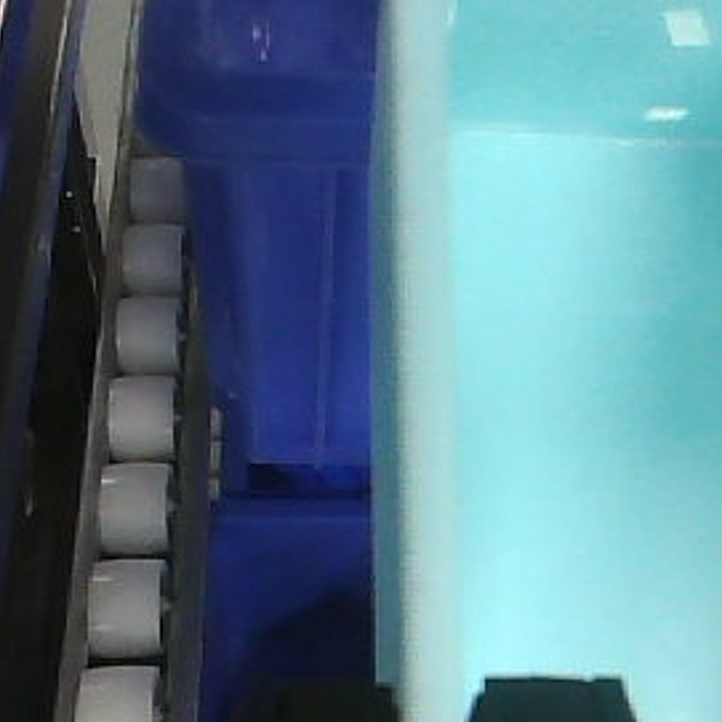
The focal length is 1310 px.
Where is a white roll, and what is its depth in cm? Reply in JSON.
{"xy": [126, 587], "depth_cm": 41.9}
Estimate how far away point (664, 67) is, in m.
0.242
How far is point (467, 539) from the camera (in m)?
0.229
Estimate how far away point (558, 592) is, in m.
0.222
